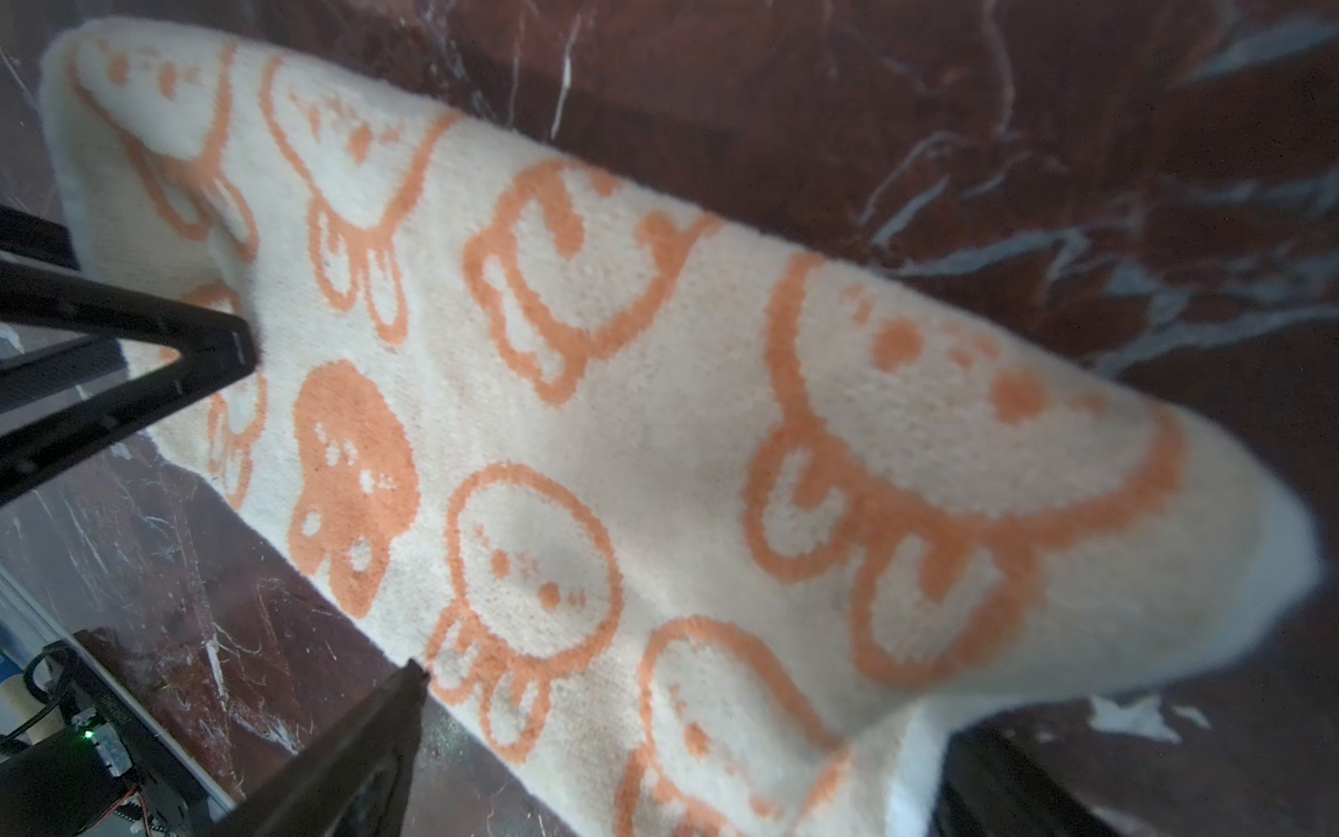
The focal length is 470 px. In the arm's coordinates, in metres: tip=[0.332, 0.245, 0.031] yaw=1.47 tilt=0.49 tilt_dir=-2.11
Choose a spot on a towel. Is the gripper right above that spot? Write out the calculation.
Towel: at (736, 521)
Going straight down, the gripper lands at: (655, 675)
Offset right in the picture ≈ 0.015 m
Offset up in the picture ≈ 0.035 m
Picture right, in the arm's axes = (cos(yaw), sin(yaw)) = (cos(1.47), sin(1.47)) = (0.101, 0.995)
Picture up, in the arm's axes = (-sin(yaw), cos(yaw)) = (-0.995, 0.101)
Move = offset right × picture right + offset up × picture up = 0.015 × (0.101, 0.995) + 0.035 × (-0.995, 0.101) = (-0.033, 0.018) m
Target = tip + move = (0.332, 0.245) + (-0.033, 0.018) = (0.299, 0.263) m
Distance to move = √((-0.033)² + 0.018²) = 0.038 m
Lined up (within 0.02 m)? 0.038 ≥ 0.02, so no
